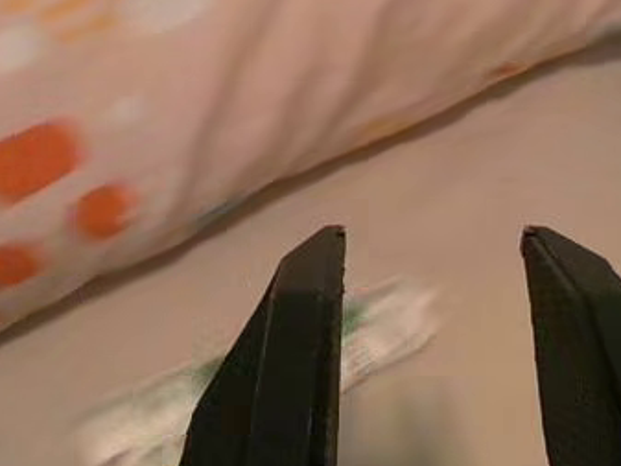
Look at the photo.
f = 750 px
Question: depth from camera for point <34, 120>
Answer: Roughly 11.1 inches from the viewpoint.

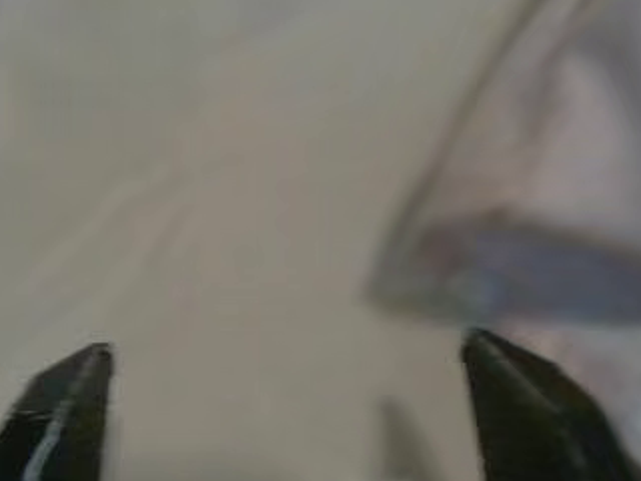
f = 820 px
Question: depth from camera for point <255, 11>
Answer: Roughly 8.7 inches from the viewpoint.

